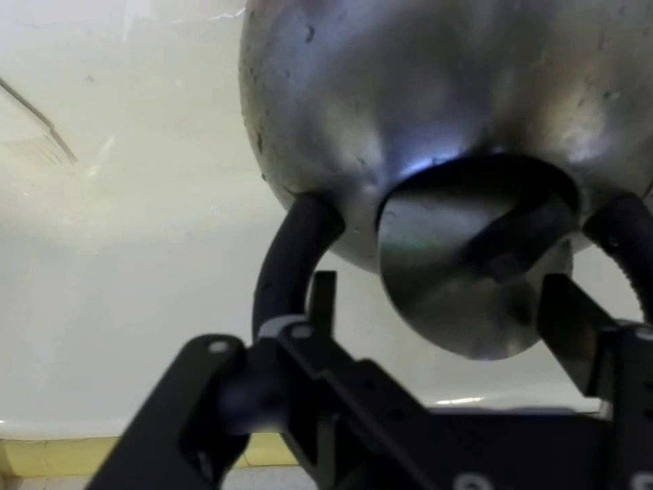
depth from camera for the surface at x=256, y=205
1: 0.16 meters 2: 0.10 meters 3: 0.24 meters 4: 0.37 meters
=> 4: 0.37 meters
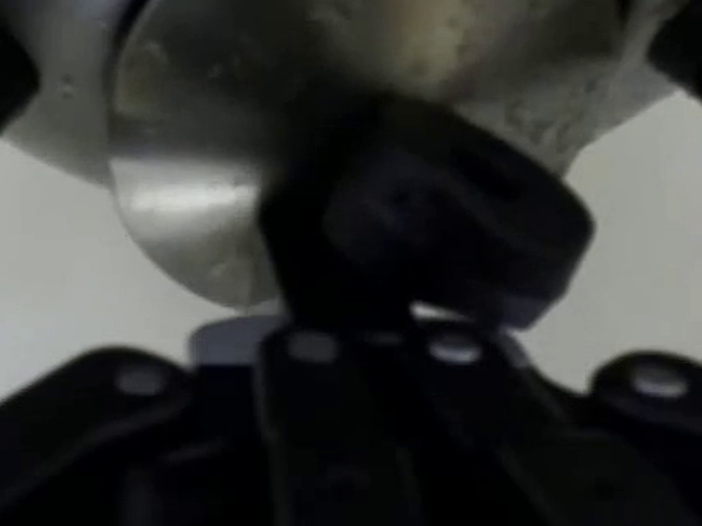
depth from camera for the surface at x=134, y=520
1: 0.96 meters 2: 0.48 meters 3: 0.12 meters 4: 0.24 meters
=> 3: 0.12 meters
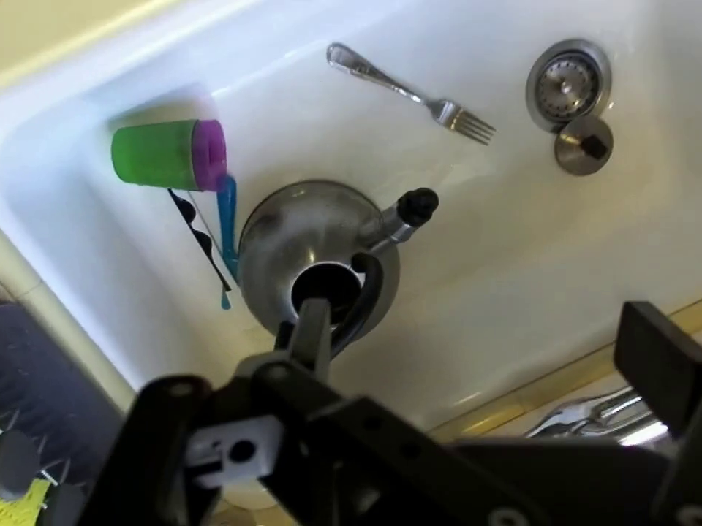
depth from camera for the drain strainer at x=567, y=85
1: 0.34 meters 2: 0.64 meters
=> 2: 0.64 meters
